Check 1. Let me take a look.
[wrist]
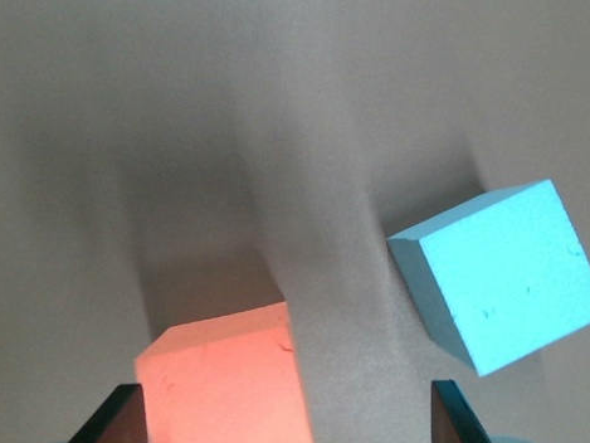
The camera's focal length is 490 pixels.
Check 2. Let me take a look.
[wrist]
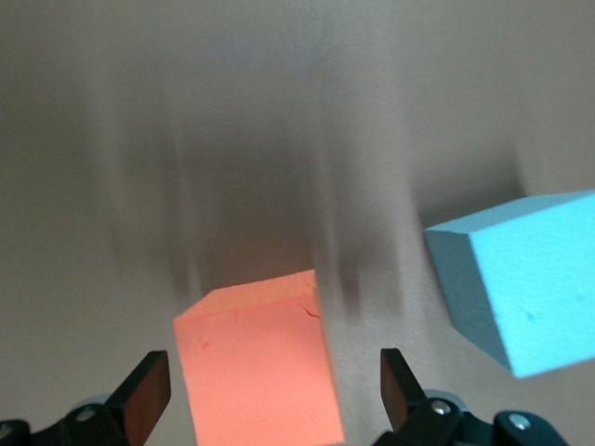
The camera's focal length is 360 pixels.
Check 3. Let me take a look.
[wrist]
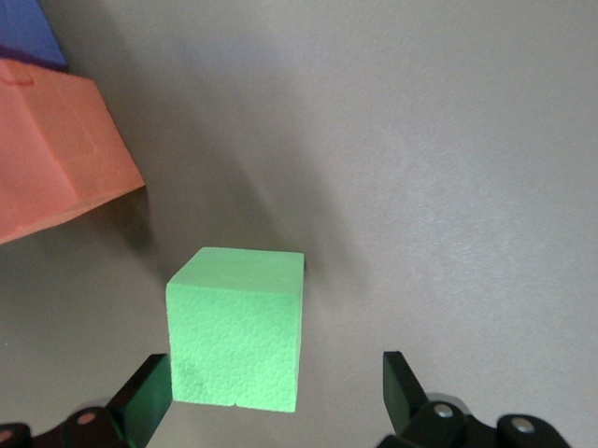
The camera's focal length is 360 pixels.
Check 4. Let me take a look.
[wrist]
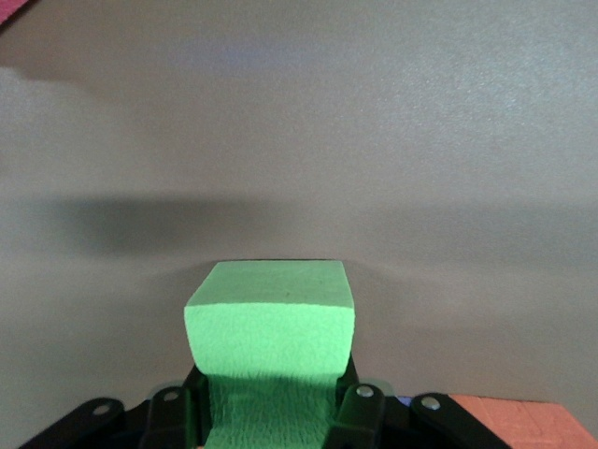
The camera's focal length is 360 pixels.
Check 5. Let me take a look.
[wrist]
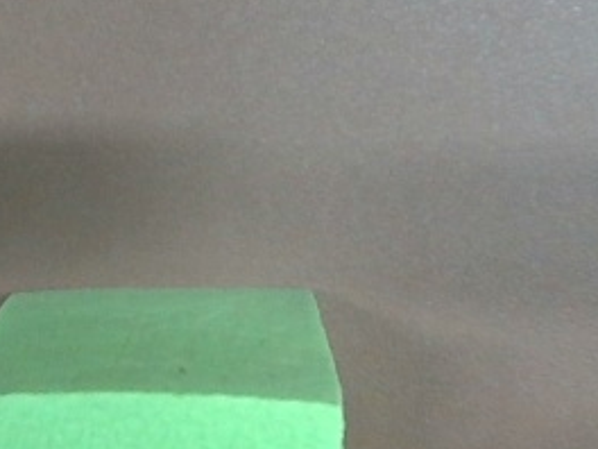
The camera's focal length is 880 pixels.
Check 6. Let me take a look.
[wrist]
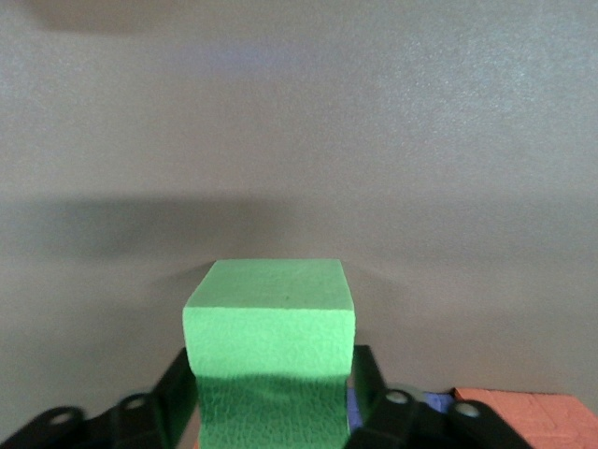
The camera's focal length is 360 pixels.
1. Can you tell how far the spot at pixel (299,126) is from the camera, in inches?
The spot at pixel (299,126) sits about 6.5 in away.
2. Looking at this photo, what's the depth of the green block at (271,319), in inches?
4.8 in from the camera.
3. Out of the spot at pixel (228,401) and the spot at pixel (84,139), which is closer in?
The spot at pixel (228,401), it seems.
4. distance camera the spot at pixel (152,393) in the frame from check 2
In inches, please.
5.2 in, roughly.
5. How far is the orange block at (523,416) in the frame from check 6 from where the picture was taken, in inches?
It's 6.8 in away.
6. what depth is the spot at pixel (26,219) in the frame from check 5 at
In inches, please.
6.8 in.
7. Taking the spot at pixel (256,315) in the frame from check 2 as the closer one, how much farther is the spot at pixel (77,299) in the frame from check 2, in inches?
Around 2.8 in, I think.
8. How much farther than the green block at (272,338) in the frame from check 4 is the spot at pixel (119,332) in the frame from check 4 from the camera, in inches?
Just about 3.1 in.
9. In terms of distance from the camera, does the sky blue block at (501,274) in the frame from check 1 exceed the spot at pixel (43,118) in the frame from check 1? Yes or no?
No
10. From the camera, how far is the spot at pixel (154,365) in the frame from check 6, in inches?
Maybe 7.6 in.
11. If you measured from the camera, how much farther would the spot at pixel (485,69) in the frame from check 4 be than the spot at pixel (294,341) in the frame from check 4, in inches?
Estimated 1.8 in.
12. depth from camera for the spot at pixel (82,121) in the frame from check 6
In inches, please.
Approximately 6.6 in.
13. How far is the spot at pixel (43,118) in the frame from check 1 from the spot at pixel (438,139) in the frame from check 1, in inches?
About 7.7 in apart.
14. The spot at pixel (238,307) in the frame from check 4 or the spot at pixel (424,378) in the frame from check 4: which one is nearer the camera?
The spot at pixel (238,307) in the frame from check 4.
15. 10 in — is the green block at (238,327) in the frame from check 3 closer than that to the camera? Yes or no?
Yes
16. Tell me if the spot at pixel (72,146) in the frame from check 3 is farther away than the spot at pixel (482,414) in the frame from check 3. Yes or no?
No
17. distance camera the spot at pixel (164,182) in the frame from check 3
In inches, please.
About 8.1 in from the camera.
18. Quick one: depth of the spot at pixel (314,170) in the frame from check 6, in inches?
Roughly 6.7 in.
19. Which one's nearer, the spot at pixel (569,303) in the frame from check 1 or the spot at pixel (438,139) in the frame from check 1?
That would be the spot at pixel (569,303) in the frame from check 1.
